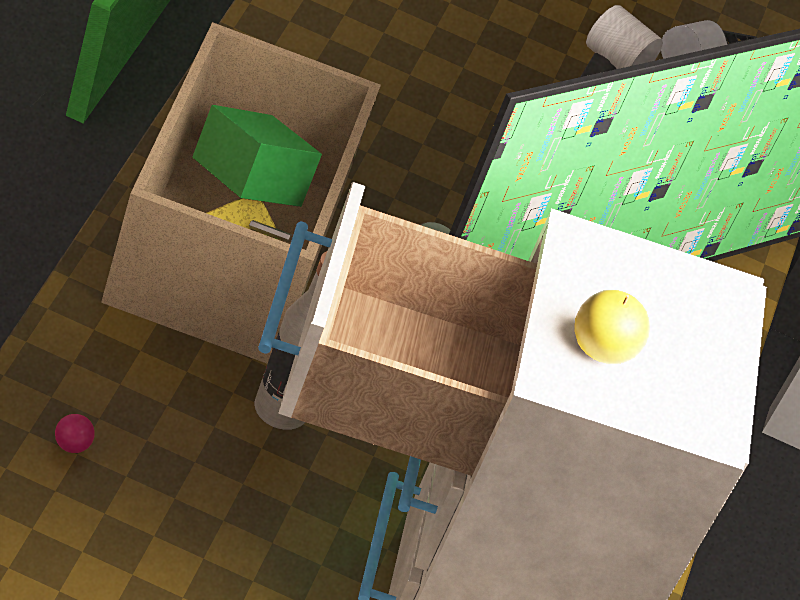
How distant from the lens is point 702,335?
2171 millimetres

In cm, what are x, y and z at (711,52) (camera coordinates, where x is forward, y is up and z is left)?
(240.0, 24.3, -30.6)

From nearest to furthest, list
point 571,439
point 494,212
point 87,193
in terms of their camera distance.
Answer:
point 571,439, point 494,212, point 87,193

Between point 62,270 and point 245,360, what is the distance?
22.2 cm

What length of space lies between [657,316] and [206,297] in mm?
598

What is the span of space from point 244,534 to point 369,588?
176 mm

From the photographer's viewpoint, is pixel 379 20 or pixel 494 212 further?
pixel 379 20

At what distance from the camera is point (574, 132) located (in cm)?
237.4

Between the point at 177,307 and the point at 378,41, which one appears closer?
the point at 177,307

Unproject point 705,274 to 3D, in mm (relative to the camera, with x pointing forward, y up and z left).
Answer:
(2226, 23, -279)

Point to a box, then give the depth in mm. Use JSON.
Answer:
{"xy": [256, 156], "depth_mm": 2595}

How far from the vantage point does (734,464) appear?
2075 millimetres

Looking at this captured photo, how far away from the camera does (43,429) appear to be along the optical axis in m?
2.488

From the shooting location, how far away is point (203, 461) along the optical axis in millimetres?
2515

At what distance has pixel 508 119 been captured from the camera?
90.40 inches

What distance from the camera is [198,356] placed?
8.564ft

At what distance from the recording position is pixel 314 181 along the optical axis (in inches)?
111.39

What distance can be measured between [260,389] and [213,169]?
257 millimetres
